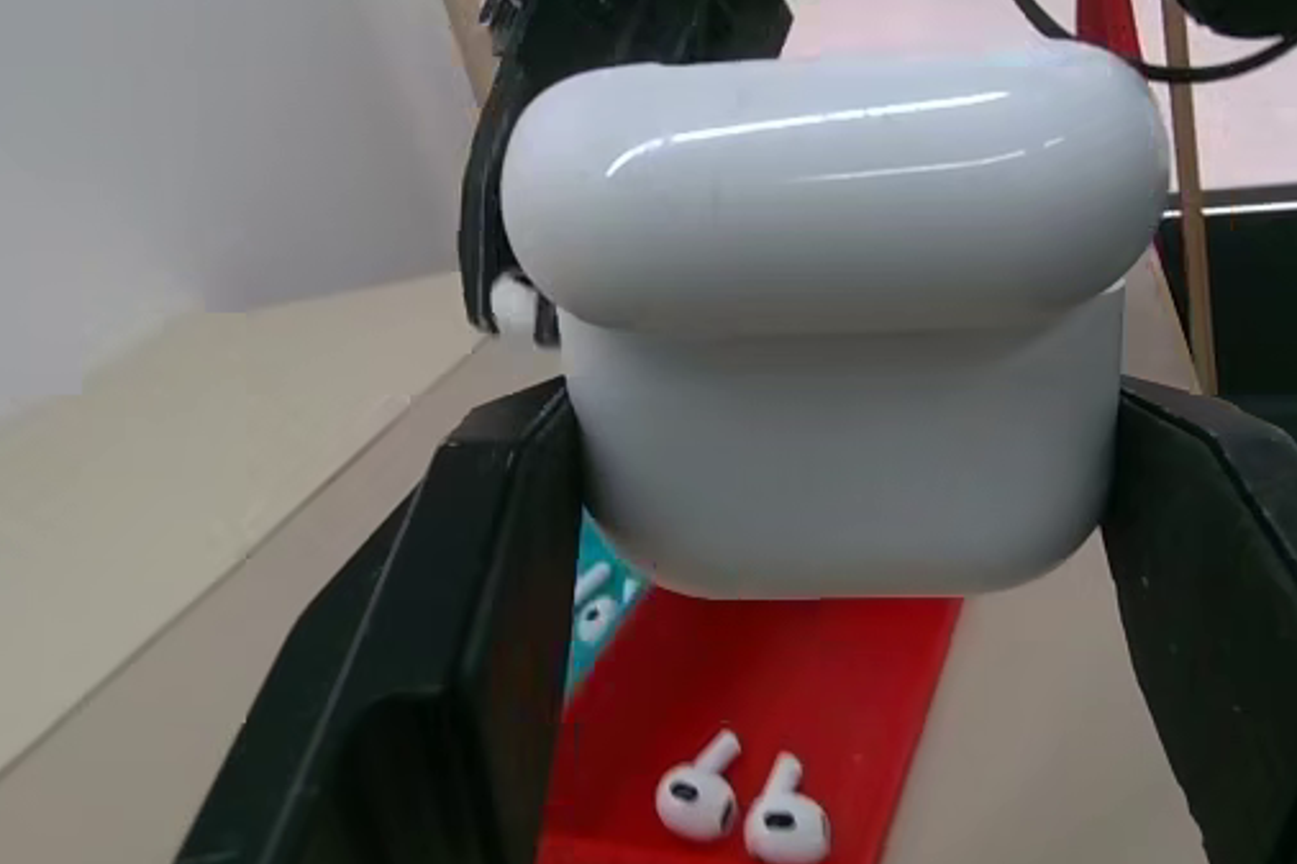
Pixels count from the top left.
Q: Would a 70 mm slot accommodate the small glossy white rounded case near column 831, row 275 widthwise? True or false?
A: True
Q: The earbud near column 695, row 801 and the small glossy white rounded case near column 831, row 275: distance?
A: About 183 mm
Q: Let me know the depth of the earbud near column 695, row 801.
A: About 224 mm
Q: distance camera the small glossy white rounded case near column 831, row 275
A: About 76 mm
